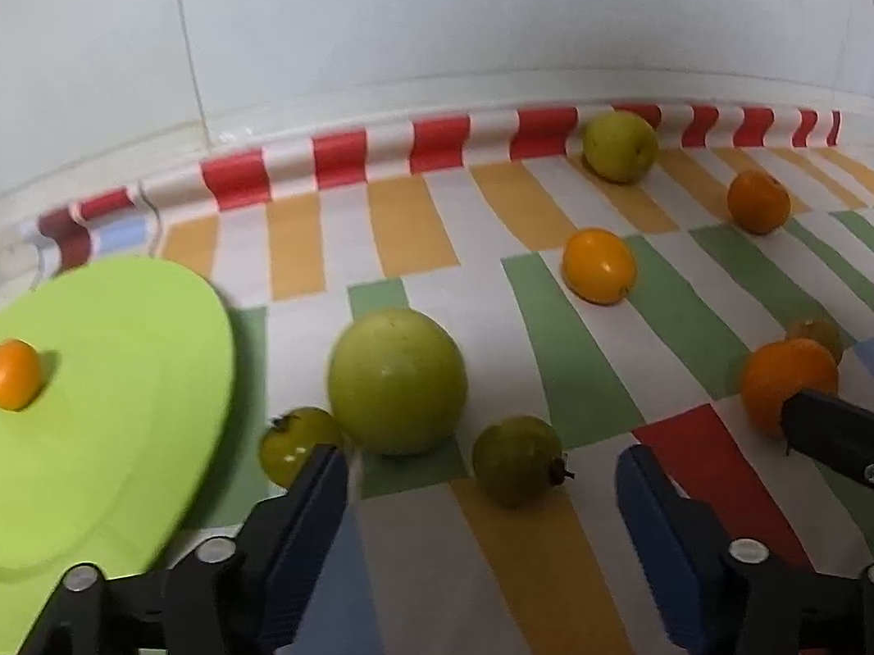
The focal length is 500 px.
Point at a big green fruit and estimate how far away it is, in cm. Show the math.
Location: (398, 385)
Edge pixels: (397, 308), (397, 454)
Size in the image = 454 - 308 = 146 px
Actual size ≈ 4.8 cm
Depth = focal length · actual size / size in the image = 500 · 4.8 / 146 = 16.4 cm
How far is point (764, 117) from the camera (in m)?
0.372
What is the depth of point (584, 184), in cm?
31.9
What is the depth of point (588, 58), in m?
0.329
